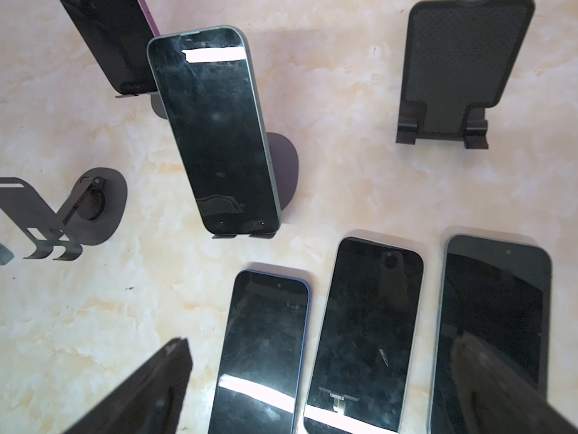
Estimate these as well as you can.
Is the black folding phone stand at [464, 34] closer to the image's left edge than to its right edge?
No
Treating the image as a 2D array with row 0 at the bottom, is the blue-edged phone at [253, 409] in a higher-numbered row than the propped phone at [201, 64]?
No
